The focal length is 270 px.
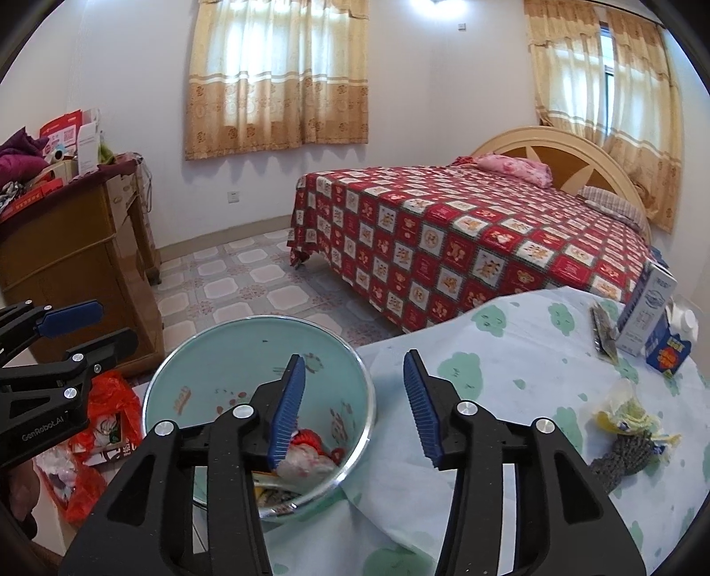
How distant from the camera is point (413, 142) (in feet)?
8.36

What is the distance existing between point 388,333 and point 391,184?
622mm

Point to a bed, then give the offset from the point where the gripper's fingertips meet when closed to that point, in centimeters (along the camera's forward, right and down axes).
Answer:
[466,239], offset (51.5, 29.1, -16.7)

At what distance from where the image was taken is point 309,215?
133.9 centimetres

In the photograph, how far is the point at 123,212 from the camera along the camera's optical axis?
73.5 centimetres

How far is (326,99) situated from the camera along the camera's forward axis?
71.33 inches

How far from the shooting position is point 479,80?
6.309ft

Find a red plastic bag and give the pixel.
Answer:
(102, 425)

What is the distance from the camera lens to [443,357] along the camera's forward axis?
0.25m

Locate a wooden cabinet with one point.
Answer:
[66, 265]

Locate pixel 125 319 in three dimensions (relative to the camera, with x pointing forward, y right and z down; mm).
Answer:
(708, -781, 98)

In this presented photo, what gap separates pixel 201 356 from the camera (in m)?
0.28

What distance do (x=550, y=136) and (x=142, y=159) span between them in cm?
315.2

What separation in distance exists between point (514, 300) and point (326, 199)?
0.98m

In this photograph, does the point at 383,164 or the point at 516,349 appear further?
the point at 383,164

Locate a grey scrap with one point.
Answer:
[621,461]

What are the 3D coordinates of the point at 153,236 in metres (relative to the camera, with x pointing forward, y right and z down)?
(1.600, -1.446, -0.397)

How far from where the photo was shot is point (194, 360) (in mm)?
269

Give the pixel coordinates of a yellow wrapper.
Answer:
(621, 412)

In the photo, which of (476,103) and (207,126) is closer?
(207,126)

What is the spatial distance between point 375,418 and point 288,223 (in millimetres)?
2196

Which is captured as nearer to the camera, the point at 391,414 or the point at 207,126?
the point at 391,414
